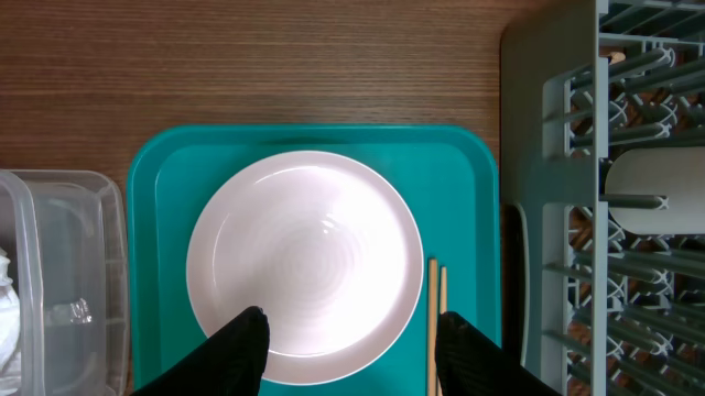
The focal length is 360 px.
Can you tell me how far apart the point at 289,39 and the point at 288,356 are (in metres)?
0.263

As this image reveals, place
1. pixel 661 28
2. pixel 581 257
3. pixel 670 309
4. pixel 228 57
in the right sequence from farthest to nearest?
1. pixel 670 309
2. pixel 661 28
3. pixel 228 57
4. pixel 581 257

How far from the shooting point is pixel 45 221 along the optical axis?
26.6 cm

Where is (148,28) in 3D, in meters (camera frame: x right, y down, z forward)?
(-0.164, -0.136, 0.282)

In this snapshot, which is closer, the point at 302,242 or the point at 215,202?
the point at 215,202

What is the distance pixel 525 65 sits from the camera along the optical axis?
295mm

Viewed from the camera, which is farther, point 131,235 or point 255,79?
point 255,79

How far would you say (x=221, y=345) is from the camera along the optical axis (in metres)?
0.070

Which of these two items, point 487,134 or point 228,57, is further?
point 487,134

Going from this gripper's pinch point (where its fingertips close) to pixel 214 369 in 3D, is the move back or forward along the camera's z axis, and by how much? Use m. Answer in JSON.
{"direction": "back", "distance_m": 0.033}

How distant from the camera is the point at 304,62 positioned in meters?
0.302

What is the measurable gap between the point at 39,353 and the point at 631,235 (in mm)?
454

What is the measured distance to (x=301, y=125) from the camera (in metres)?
0.287

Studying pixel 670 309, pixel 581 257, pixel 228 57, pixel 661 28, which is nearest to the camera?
pixel 581 257

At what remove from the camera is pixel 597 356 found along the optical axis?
233 mm

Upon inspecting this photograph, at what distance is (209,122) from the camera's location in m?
0.290

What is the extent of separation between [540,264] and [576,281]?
1.05 inches

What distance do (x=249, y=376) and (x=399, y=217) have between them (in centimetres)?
22.5

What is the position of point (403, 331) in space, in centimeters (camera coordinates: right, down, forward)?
(4.4, 11.7, 31.4)

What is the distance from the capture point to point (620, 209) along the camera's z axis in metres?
0.292

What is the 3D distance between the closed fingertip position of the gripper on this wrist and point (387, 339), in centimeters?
21.6

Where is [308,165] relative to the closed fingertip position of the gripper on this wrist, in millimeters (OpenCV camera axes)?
(-35, -60, 193)

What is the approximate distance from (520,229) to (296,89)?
223mm

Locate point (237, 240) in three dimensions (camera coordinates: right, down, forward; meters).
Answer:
(-0.093, 0.034, 0.287)

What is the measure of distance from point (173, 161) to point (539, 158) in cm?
29.0

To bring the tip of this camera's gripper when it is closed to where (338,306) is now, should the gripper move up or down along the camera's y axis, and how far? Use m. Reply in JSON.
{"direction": "down", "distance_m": 0.057}

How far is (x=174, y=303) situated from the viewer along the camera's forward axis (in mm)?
286
